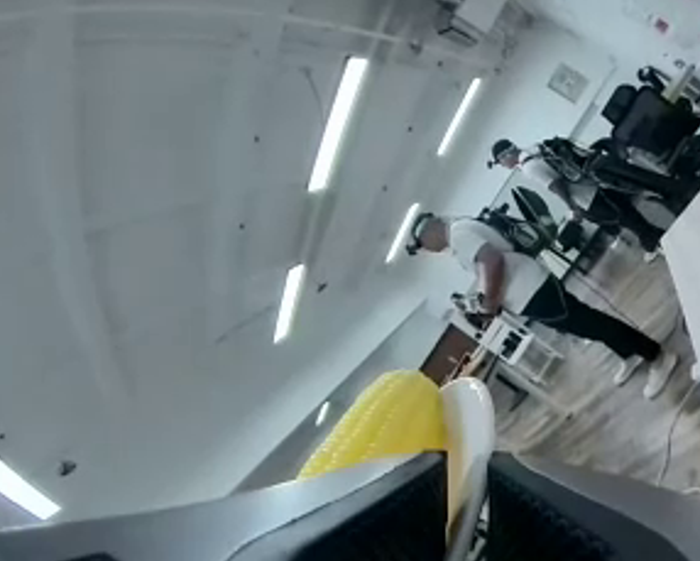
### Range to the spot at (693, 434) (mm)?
About 969 mm.

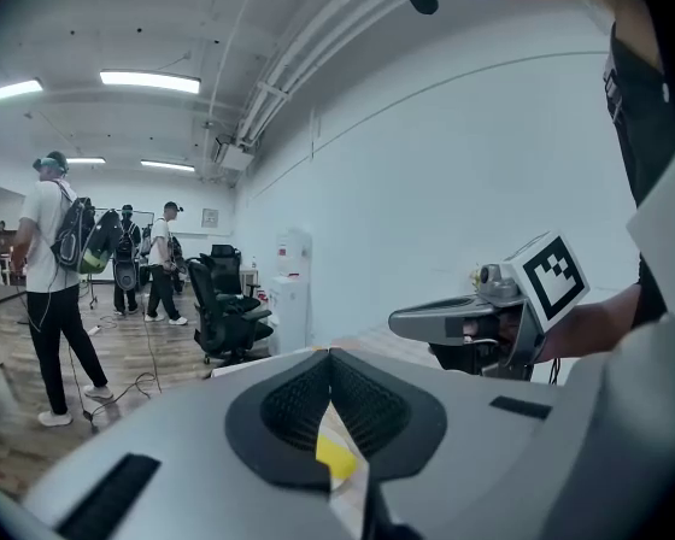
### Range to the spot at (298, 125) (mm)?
About 1843 mm.

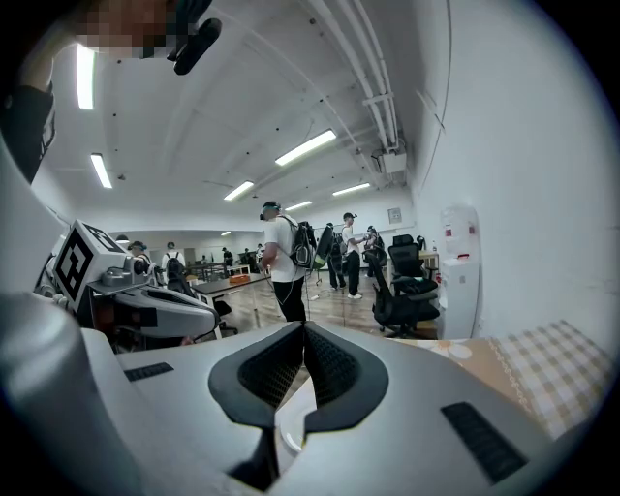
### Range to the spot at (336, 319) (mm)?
About 2064 mm.

